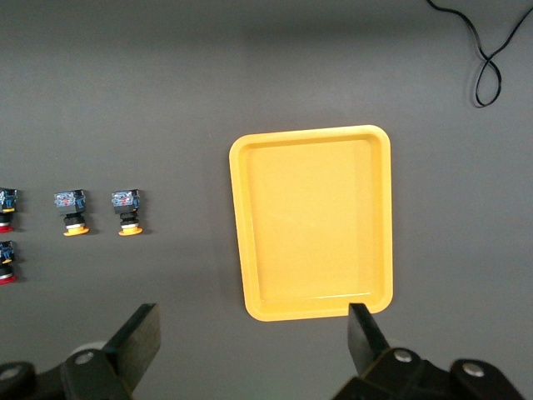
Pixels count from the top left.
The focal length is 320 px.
Tell me how wide the mustard yellow tray is. Round it.
Answer:
0.26 meters
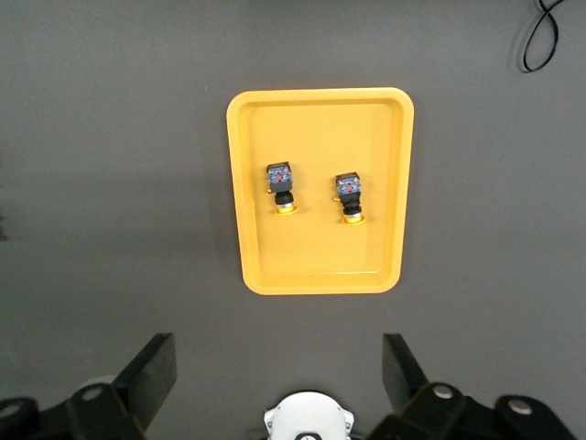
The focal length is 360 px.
Tell me how wide the yellow tray is. Round it.
Answer:
0.27 meters
